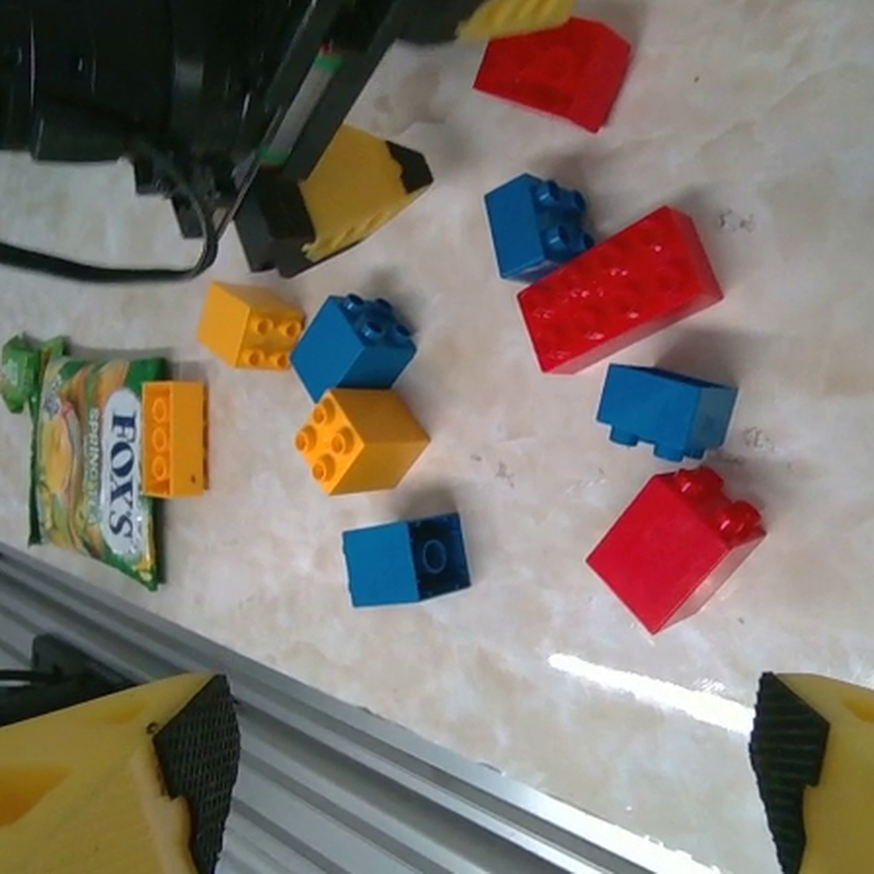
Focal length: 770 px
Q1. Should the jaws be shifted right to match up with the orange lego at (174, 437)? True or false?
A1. False

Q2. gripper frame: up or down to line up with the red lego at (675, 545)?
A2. down

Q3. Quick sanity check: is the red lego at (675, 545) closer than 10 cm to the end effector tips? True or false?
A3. False

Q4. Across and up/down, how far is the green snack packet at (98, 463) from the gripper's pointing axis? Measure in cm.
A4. 23.9 left, 15.2 down

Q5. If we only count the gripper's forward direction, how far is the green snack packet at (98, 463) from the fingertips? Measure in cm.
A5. 34.0

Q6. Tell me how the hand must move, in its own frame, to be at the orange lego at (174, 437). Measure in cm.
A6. 17.3 left, 11.8 down, 30.6 forward

